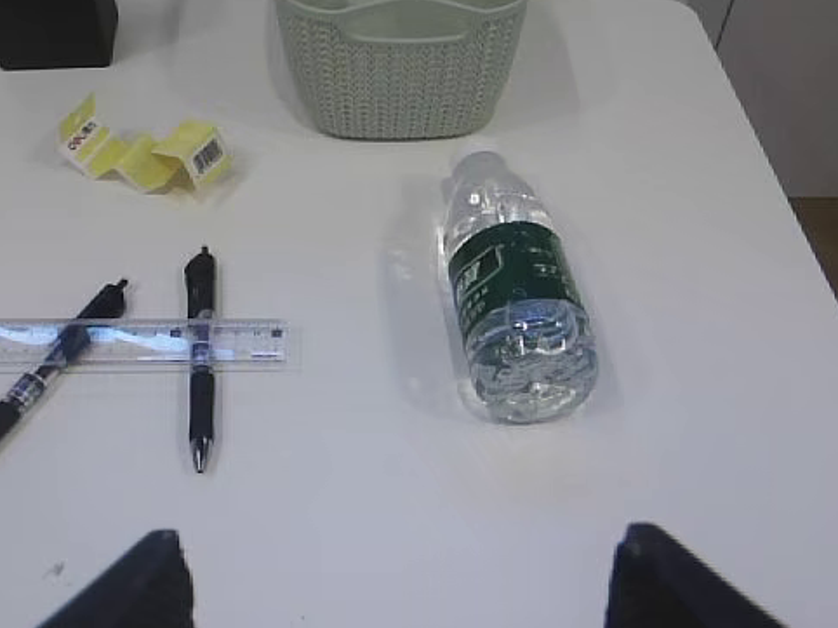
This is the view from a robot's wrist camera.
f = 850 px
> Sighting down the gripper, is the basket @ <402, 73> within 2 inches of that line? Answer yes or no.
yes
> Should the end effector go left or right so it's aligned with the ruler @ <115, 347>?
left
> Along the line the hand is pointing, how far ahead of the fingertips does the basket @ <402, 73> lie? A rough figure will do. Write numbers in words.
seventeen inches
> how far till the fingertips are even with the ruler @ <115, 347>
A rough figure will do. Write numbers in words.
twelve inches
